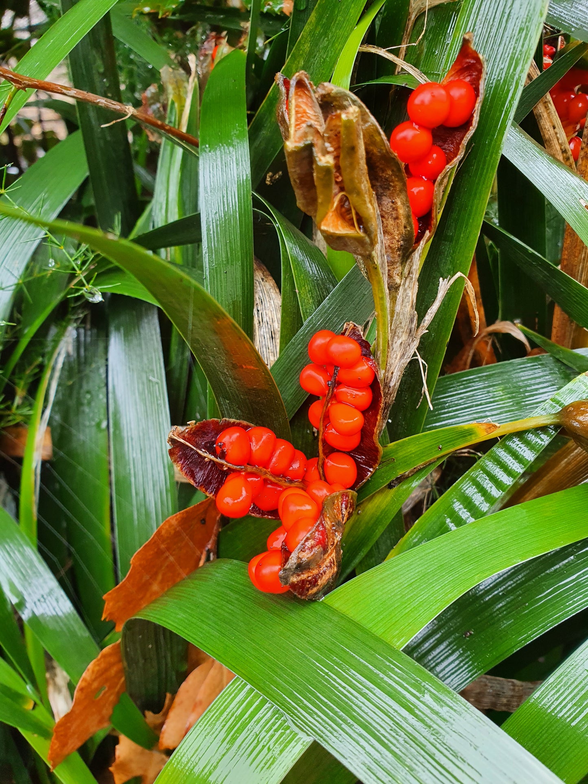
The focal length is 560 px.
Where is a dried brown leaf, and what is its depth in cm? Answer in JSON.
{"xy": [165, 560], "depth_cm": 15.1}
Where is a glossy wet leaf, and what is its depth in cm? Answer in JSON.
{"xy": [228, 191], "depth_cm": 15.5}
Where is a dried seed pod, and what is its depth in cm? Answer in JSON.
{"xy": [210, 463], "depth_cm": 12.7}
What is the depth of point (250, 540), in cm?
15.1
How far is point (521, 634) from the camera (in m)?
0.139
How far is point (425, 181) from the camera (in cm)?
12.1
